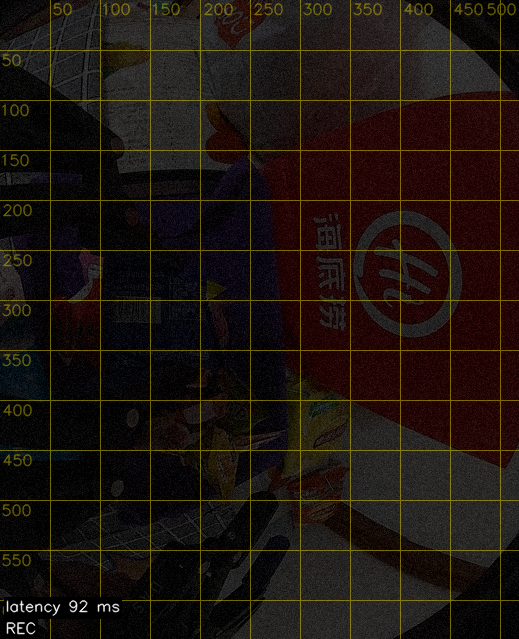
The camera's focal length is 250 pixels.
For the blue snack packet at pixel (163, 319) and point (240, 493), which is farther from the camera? Point (240, 493)
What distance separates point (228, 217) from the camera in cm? About 21.7 cm
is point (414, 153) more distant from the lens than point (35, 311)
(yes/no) No
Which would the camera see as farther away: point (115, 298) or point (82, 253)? Point (82, 253)
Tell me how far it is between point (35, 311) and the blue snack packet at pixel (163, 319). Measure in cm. About 10.8 cm
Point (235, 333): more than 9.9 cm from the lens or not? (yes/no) Yes
